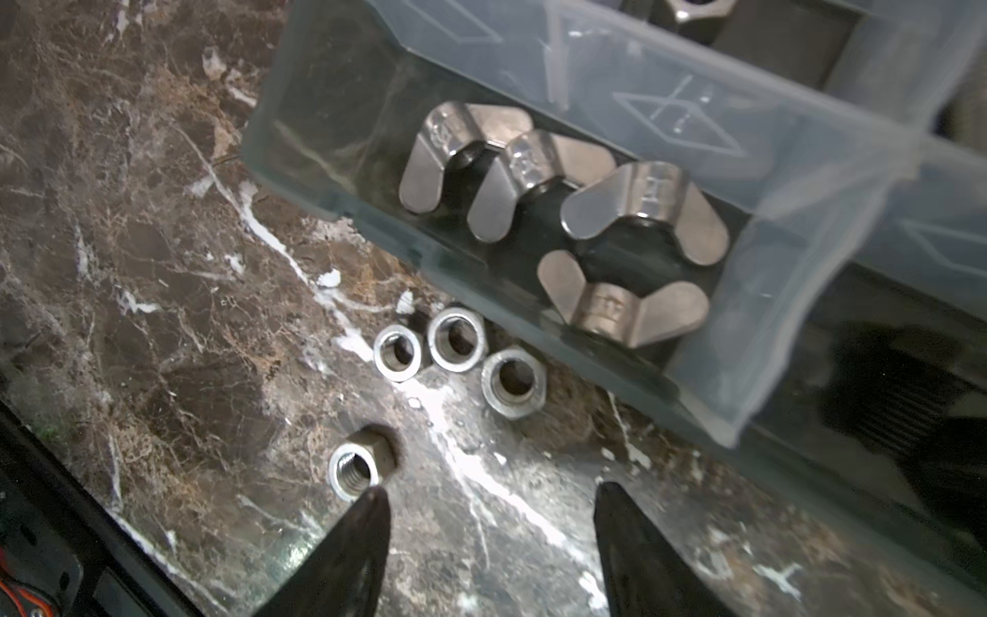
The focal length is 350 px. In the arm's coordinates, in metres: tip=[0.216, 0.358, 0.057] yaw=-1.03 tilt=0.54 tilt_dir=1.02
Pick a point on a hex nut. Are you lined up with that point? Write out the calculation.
Hex nut: at (454, 361)
Spot straight below the gripper: (519, 441)
Offset right in the picture ≈ -0.023 m
Offset up in the picture ≈ 0.030 m
Picture right, in the arm's axes = (cos(yaw), sin(yaw)) = (cos(-1.03), sin(-1.03)) = (0.515, -0.857)
Picture up, in the arm's axes = (-sin(yaw), cos(yaw)) = (0.857, 0.515)
Move = offset right × picture right + offset up × picture up = -0.023 × (0.515, -0.857) + 0.030 × (0.857, 0.515) = (0.014, 0.035) m
New position = tip + move = (0.216, 0.358) + (0.014, 0.035) = (0.230, 0.393) m
Length of the move = √(0.014² + 0.035²) = 0.038 m
Lined up (within 0.02 m)? 0.038 ≥ 0.02, so no
